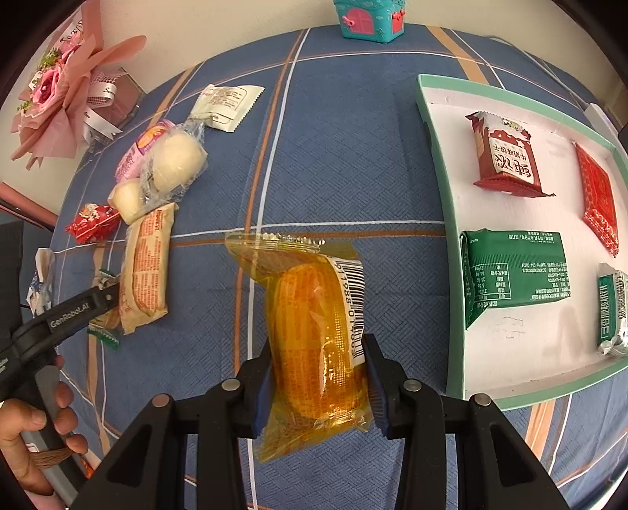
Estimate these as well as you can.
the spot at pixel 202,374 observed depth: 14.7 centimeters
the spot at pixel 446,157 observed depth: 14.1 centimeters
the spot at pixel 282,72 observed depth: 20.1 centimeters
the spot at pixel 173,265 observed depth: 17.3 centimeters
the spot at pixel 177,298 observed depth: 16.5 centimeters
